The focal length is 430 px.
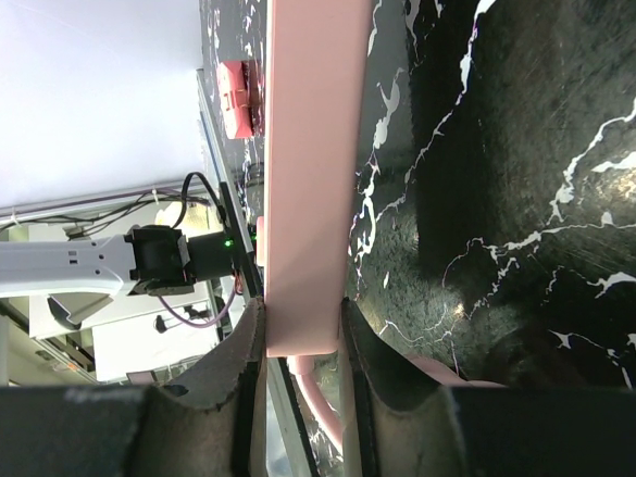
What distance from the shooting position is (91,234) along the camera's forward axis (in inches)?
35.31

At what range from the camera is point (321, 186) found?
12.5cm

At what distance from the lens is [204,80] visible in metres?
0.619

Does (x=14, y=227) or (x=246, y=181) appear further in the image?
(x=14, y=227)

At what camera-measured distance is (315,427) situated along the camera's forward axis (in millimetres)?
370

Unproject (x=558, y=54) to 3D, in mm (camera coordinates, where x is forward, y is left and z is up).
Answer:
(88, -49, 37)

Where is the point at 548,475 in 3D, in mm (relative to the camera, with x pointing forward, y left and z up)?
(31, -17, -18)

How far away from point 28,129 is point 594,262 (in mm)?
809

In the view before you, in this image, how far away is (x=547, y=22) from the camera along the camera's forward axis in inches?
3.50

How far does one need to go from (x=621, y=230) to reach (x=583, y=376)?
0.118ft

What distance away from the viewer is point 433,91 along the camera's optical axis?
12.9 cm

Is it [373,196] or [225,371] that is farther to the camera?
[373,196]

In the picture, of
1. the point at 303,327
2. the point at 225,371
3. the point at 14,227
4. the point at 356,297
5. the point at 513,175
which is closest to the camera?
the point at 225,371

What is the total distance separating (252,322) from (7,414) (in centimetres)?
8.8

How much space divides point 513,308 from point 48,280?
475 mm

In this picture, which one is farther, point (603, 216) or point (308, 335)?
point (308, 335)

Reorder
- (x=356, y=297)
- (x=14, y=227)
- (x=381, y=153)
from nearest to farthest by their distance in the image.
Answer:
(x=381, y=153) < (x=356, y=297) < (x=14, y=227)

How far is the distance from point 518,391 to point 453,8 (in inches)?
4.28

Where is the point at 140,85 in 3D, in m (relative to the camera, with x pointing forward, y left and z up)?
(0.673, 0.281, 0.243)

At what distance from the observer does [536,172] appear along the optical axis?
9.9 cm

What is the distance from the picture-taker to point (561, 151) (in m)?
0.091

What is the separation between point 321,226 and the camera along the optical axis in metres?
0.130

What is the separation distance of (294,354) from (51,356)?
4466 mm
